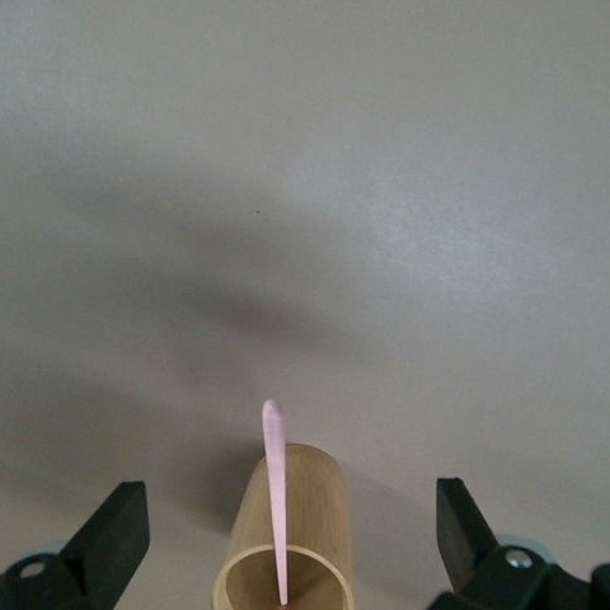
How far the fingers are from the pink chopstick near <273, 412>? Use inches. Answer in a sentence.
Measured at the fingertips, my distance to the pink chopstick near <273, 412> is 1.3 inches.

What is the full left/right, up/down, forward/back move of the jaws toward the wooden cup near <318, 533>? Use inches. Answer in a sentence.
Relative to the gripper's fingertips, the wooden cup near <318, 533> is positioned 0.3 inches right, 3.4 inches down and 4.5 inches forward.

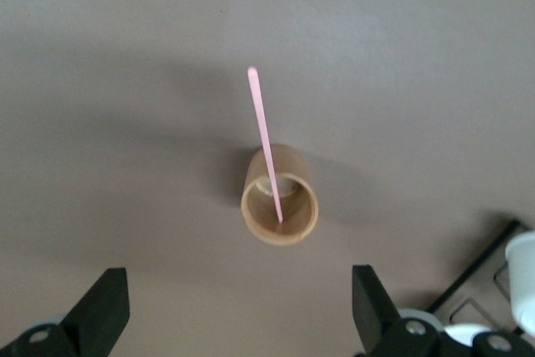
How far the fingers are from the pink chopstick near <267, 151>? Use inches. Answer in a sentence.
Measured at the fingertips, my distance to the pink chopstick near <267, 151> is 8.7 inches.

